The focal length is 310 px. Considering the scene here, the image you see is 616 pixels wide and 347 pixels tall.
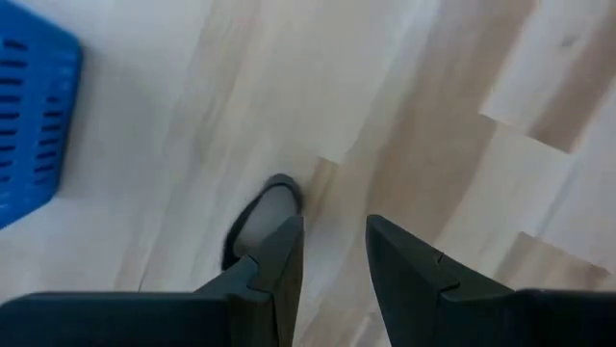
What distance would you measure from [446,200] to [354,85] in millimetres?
69

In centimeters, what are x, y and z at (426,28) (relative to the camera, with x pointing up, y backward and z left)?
(6.4, -13.4, -5.1)

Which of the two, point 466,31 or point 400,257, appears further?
point 466,31

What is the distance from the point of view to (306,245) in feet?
0.516

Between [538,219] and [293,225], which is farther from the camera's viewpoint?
[538,219]

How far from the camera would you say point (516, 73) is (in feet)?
0.436

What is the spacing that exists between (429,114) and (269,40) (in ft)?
0.264

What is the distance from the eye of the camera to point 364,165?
147mm

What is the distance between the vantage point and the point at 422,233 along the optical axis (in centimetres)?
14.9

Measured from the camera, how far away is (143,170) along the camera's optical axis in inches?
6.33

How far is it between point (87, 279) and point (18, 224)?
1.94 inches

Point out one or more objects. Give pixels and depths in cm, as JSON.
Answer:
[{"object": "blue basket", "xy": [34, 126], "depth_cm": 14.4}]

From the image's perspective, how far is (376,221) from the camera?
0.100 m

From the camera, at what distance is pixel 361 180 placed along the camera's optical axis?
149 mm

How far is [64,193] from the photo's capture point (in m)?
0.169

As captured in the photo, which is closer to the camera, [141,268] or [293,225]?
[293,225]

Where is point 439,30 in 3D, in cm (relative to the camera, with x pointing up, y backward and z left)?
(6.3, -13.4, -5.6)

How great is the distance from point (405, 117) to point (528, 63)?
0.182 feet
